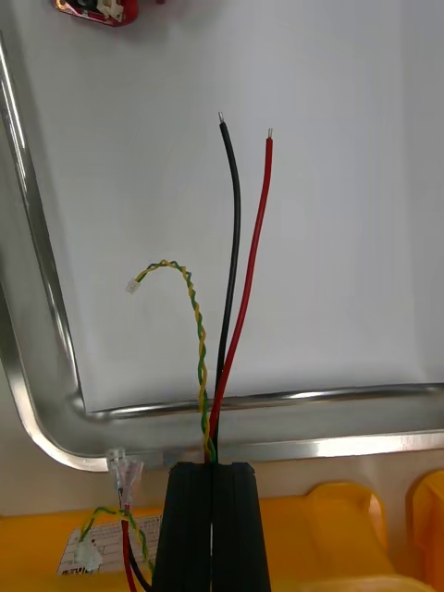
Checking: how far is pixel (422, 270) from my camera right now?
[A] 566 mm [B] 185 mm [C] 324 mm
=> [B] 185 mm
please estimate depth for pixel (394, 248)
[A] 364 mm [B] 1435 mm [C] 723 mm [D] 184 mm
=> [D] 184 mm
Is pixel (24, 411) in excess of 90 mm from the lens?
[A] Yes [B] No
=> [A] Yes
Looking at this photo, what's the depth of pixel (45, 396)?
[A] 200 mm [B] 361 mm
=> [A] 200 mm
Tell me how far into the scene pixel (425, 175) sits, measured from the camera.
[A] 113 mm [B] 175 mm [C] 269 mm
=> [B] 175 mm
Please report the distance between the lens and pixel (197, 138).
[A] 370 mm [B] 87 mm [C] 760 mm [D] 180 mm
=> [D] 180 mm
